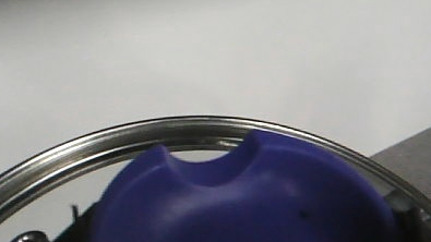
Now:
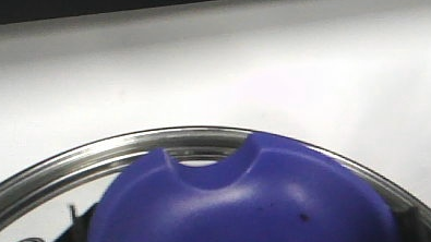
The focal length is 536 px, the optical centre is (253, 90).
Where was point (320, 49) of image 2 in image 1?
[109, 13]
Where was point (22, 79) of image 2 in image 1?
out of view
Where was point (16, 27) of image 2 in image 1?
out of view
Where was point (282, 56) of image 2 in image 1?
[61, 23]
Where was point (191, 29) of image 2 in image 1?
out of view
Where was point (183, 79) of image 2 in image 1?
out of view
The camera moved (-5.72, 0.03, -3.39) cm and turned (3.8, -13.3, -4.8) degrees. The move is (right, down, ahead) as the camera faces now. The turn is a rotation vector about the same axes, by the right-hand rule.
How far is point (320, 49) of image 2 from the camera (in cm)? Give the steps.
In image 1: (109, 13)
Lens distortion: small
With the camera's turn undone = (109, 13) rotated by (-3.8, 13.3, 4.8) degrees = (242, 45)
Shift in x = 242 - 320 = -78 px
Pixels from centre = 242 - 253 = -11 px
Depth = (focal length × move right - pixels from centre × move ahead) / shift = (536 × (-5.72) - (-11) × (-3.39)) / (-78) = (-3065.92 - 37.29) / (-78) = -3103.21 / (-78) = 39.8 cm
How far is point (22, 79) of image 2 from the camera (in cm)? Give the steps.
In image 1: out of view, so can't triangulate
Estimated depth ≈ 32.6 cm
